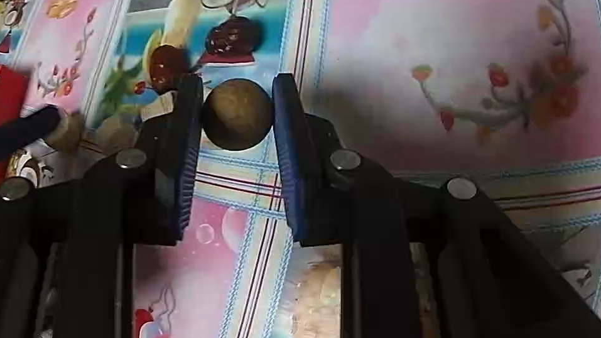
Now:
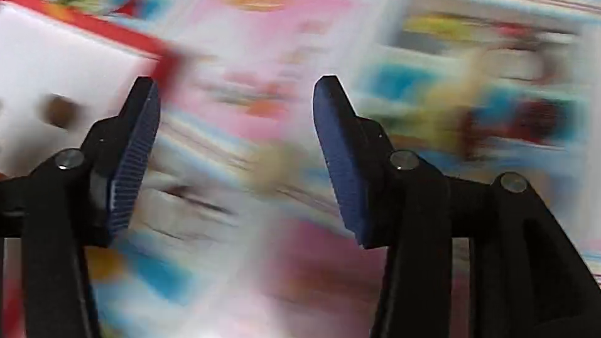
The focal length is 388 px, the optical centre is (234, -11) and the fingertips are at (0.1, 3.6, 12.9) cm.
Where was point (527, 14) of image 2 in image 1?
out of view
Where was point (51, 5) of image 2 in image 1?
out of view
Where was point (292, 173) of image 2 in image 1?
[82, 130]
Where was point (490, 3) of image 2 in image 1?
out of view
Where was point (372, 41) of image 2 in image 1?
[121, 13]
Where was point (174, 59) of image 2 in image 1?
[26, 74]
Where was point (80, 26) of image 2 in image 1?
out of view
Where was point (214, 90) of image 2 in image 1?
[41, 87]
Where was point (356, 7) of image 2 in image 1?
out of view
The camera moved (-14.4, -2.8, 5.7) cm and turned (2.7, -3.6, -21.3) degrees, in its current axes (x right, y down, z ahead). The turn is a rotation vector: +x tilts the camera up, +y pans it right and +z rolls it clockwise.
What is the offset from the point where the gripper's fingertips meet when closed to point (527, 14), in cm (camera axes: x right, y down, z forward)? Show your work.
Match in image 1: out of view, so can't triangulate
Depth by eye ≈ 17.7 cm
Right of the camera ≈ 17.0 cm
Down from the camera ≈ 1.4 cm
Offset = (right, down, depth) - fingertips = (17.0, 1.4, 17.7) - (0.1, 3.6, 12.9) = (16.9, -2.2, 4.8) cm
Is that point where the fingertips would close? no
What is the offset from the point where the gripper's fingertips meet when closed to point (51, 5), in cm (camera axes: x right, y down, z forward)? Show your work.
Match in image 1: out of view, so can't triangulate
Depth by eye ≈ 29.6 cm
Right of the camera ≈ -15.2 cm
Down from the camera ≈ 1.3 cm
Offset = (right, down, depth) - fingertips = (-15.2, 1.3, 29.6) - (0.1, 3.6, 12.9) = (-15.3, -2.3, 16.7) cm
Is that point where the fingertips would close? no
